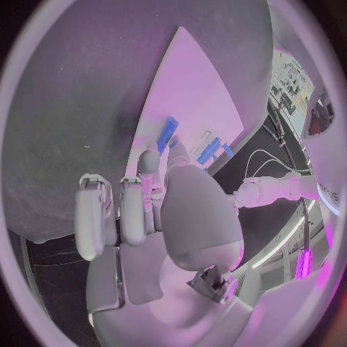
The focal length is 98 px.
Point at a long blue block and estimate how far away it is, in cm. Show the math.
Location: (210, 150)
Endpoints: (198, 162), (219, 140)
Size in pixels = √((219 − 198)² + (162 − 140)²) = 30 px
Actual size ≈ 6.3 cm
Depth = focal length × actual size / size in pixels = 98 × 6.3 / 30 = 20.6 cm
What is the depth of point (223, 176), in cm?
74.9
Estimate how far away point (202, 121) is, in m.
0.152
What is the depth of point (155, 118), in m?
0.106
